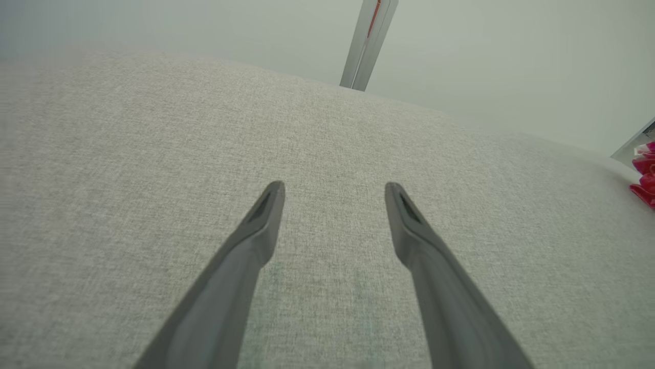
<question>Measure how much further back the surface at <192, 128> is relative to the surface at <361, 231>. Report lengths in cm. Roughly is fine. Don't use digits.</question>
<answer>Three centimetres</answer>
<question>Which one's further back, the surface at <595, 145> or the surface at <350, 166>?</question>
<answer>The surface at <595, 145></answer>
<question>Find the distance between the surface at <115, 175> and the camera. Report lengths in cm. Roughly is fine. Don't use digits.</question>
<answer>Fifteen centimetres</answer>
<question>Quick one: depth of the surface at <337, 272>, in cm? Roughly is fine. Don't use digits.</question>
<answer>Fourteen centimetres</answer>
